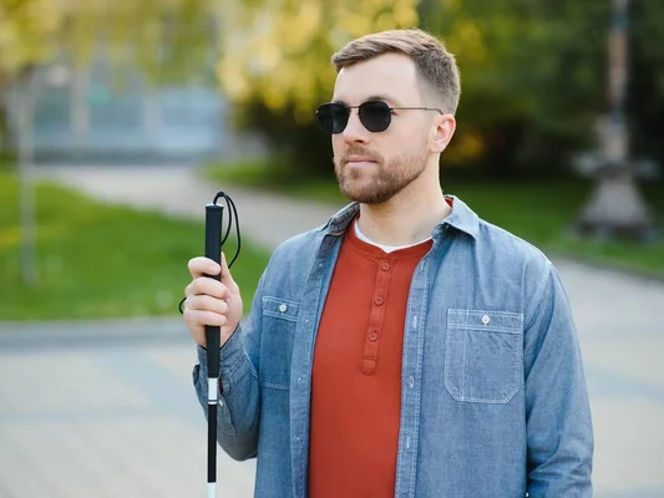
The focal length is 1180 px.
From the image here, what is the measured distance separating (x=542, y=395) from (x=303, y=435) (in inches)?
22.5

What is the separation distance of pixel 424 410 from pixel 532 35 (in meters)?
18.5

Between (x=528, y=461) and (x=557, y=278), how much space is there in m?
0.44

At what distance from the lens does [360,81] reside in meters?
2.83

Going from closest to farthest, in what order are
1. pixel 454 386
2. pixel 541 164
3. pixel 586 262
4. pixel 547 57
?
1. pixel 454 386
2. pixel 586 262
3. pixel 547 57
4. pixel 541 164

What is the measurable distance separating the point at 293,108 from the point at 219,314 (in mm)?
28652

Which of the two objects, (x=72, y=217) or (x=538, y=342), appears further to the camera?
(x=72, y=217)

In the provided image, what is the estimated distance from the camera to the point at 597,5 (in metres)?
20.0

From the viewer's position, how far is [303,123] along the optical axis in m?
31.3

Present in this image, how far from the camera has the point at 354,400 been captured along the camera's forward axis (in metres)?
2.75

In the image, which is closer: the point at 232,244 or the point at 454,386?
the point at 454,386

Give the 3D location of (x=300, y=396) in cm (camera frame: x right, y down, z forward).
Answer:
(-7, 35, 281)

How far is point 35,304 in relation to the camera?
40.7 feet

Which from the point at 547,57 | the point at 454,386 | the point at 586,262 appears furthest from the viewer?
the point at 547,57

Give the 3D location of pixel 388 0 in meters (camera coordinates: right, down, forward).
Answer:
(0.66, -2.94, 13.95)

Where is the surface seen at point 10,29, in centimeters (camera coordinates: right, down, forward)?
(-472, -323, 1728)

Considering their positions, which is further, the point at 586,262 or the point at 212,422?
the point at 586,262

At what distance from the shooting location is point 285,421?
2937 millimetres

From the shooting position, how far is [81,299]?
12.7 metres

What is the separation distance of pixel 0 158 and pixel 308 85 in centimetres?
2116

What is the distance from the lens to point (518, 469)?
2.72 metres

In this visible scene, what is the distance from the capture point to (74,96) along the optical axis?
160ft

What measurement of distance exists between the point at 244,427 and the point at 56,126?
4740 cm
